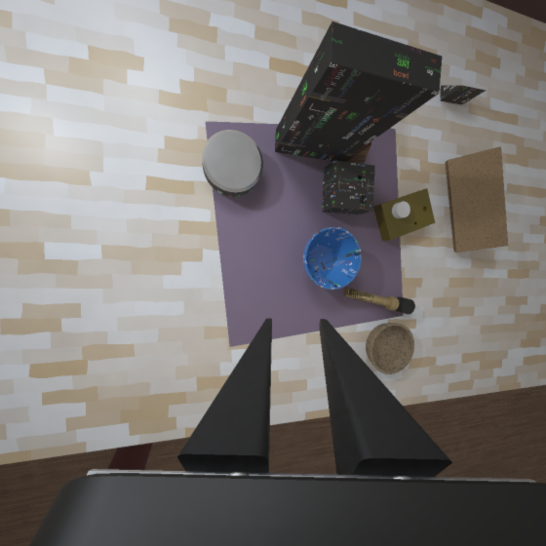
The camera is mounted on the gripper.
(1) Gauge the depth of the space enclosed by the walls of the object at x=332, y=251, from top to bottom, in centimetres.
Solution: 4.5 centimetres
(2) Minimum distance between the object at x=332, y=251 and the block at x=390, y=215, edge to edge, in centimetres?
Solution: 8.1 centimetres
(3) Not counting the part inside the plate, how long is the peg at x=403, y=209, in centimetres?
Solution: 1.2 centimetres
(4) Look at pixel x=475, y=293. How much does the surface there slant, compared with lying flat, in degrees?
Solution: 0 deg
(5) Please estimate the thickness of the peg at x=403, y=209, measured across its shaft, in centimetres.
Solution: 2.7 centimetres
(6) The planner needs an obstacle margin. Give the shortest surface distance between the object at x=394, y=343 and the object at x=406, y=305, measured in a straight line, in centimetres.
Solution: 1.9 centimetres
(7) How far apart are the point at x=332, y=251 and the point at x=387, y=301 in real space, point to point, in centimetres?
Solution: 13.5 centimetres
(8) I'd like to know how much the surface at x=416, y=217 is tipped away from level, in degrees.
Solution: 1 deg
